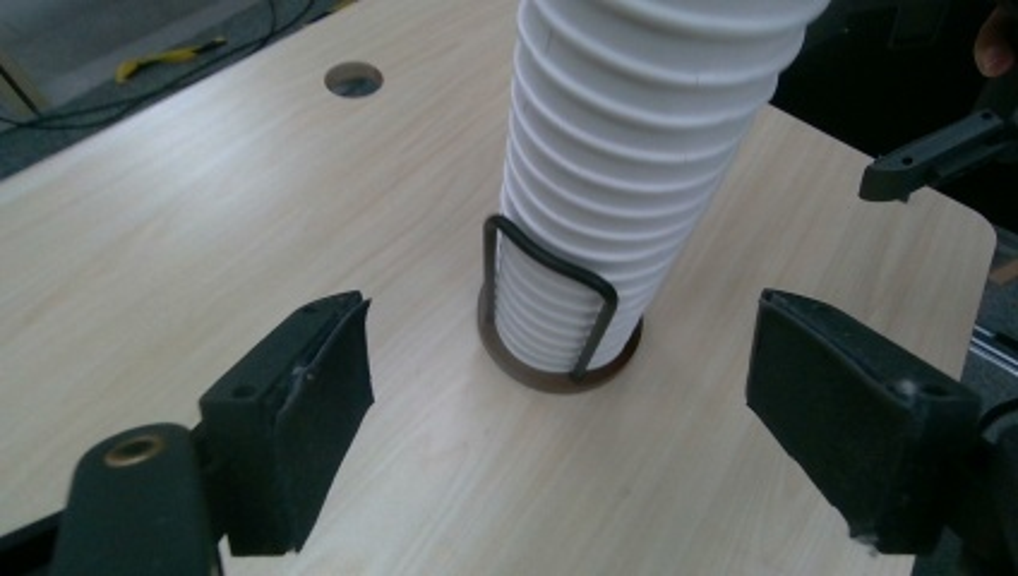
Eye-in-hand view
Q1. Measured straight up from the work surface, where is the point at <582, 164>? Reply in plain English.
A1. Its height is 178mm.

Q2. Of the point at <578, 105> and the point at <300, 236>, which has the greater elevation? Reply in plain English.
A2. It's the point at <578, 105>.

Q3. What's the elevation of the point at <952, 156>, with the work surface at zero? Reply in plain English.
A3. Its height is 192mm.

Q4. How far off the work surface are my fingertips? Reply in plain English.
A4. The drop is 204mm.

